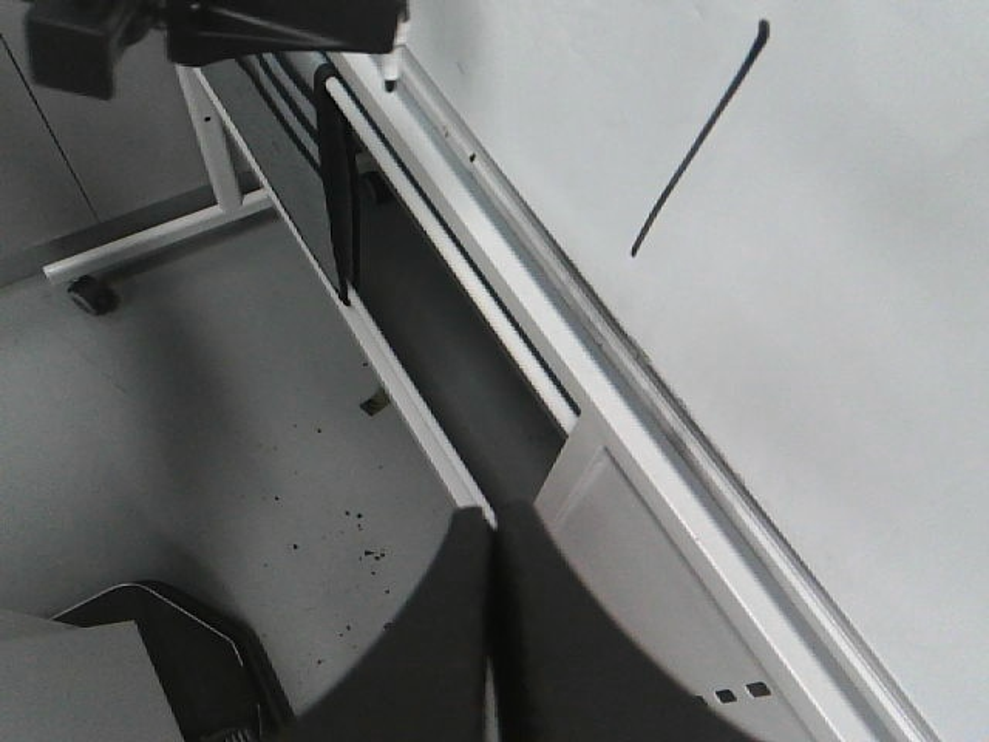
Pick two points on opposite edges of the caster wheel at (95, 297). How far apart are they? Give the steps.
Actual span ≈ 6.8 cm
Opposite edges: (77, 280), (109, 311)
Span in pixels = √((109 − 77)² + (311 − 280)²) = 45 px
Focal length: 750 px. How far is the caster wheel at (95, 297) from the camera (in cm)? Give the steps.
Depth = focal length × actual span / span in pixels = 750 × 6.8 / 45 = 113.3 cm
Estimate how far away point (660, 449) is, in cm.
34.6
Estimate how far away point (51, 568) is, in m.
1.012
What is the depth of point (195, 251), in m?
1.304
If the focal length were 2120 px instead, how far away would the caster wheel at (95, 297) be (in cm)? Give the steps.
Depth = focal length × actual span / span in pixels = 2120 × 6.8 / 45 = 320.4 cm
